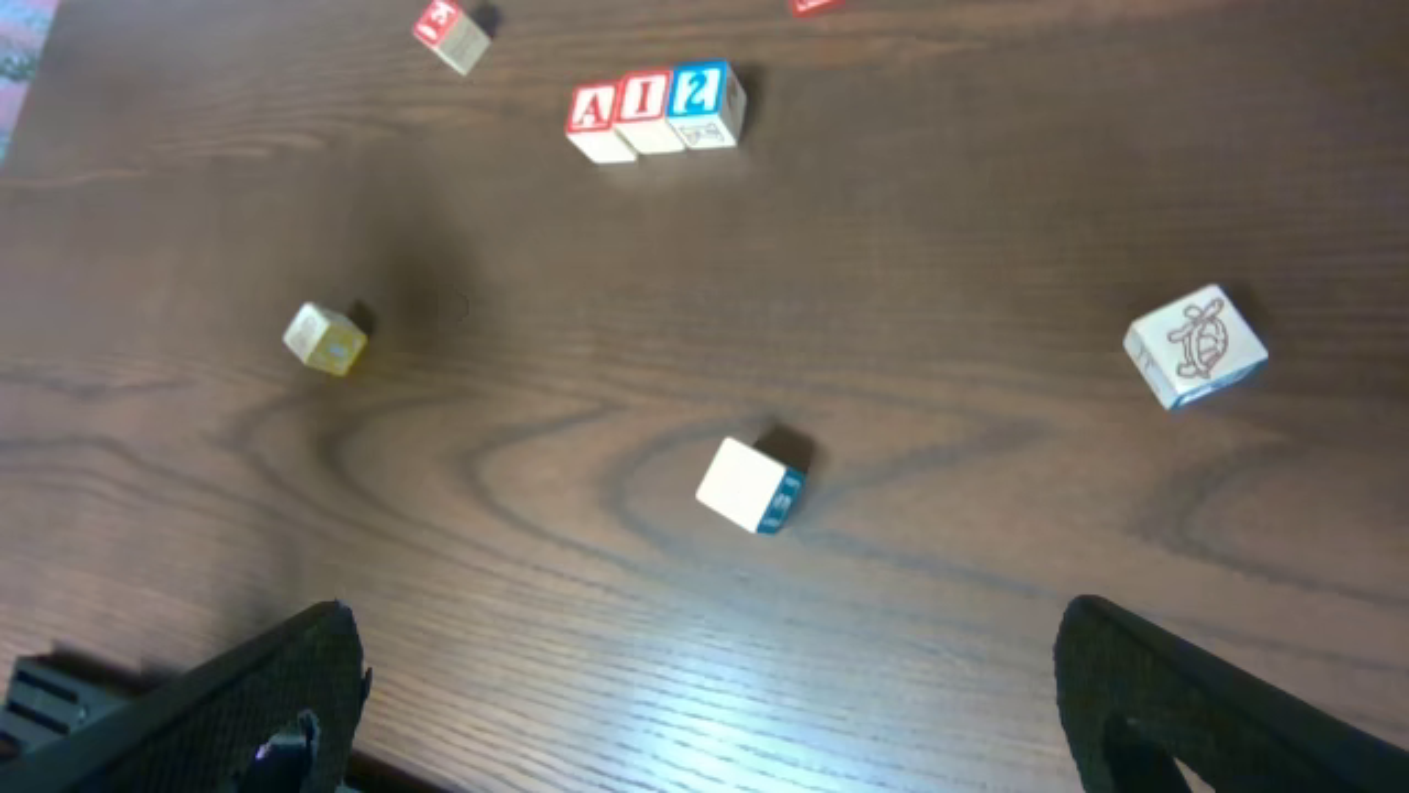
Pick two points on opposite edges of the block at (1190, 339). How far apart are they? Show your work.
Real size ~ 3.3 cm
Opposite edges: (1172, 302), (1216, 389)
Size in the image = sqrt((1216 - 1172)**2 + (389 - 302)**2) = 97 px
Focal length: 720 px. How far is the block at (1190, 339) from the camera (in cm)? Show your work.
Depth = focal length * real size / size in the image = 720 * 3.3 / 97 = 24.5 cm
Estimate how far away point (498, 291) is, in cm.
41.6
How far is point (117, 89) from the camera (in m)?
0.667
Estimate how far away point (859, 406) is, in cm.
31.5
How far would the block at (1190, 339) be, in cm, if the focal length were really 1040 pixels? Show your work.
Depth = focal length * real size / size in the image = 1040 * 3.3 / 97 = 35.4 cm
